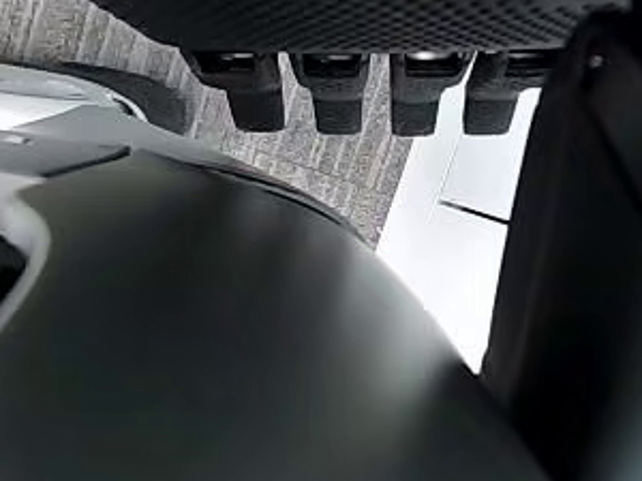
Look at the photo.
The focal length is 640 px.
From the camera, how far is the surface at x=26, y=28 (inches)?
21.2 inches
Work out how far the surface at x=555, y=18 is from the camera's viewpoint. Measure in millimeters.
73 millimeters
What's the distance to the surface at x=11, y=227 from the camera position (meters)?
0.081 meters
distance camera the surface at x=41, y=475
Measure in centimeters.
4.9 centimeters
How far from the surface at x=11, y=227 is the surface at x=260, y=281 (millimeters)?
32 millimeters
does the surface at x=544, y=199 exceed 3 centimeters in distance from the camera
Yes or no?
Yes
